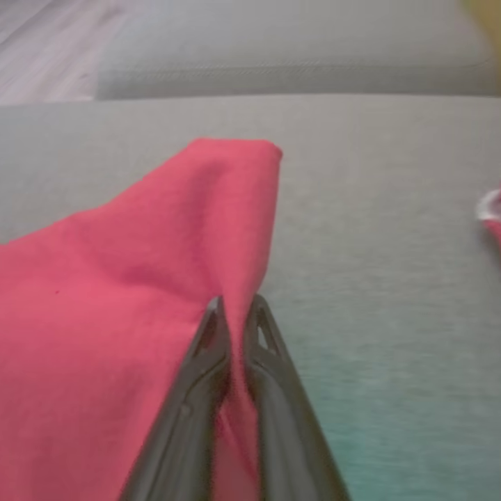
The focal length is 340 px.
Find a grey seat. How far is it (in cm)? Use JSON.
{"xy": [195, 47], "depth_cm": 43.7}
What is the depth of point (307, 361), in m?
0.146
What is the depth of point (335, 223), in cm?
19.0
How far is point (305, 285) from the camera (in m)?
0.167
